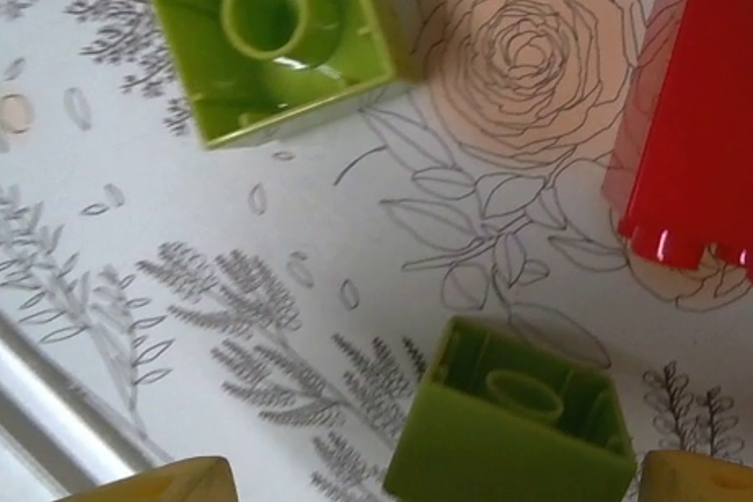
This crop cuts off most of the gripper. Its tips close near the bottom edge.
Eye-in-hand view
the light green brick located at (510, 445) L-R distance from jaws (mm):
right by 10
the light green brick located at (510, 445) above/below tool axis (wrist cam) (mm):
up by 10
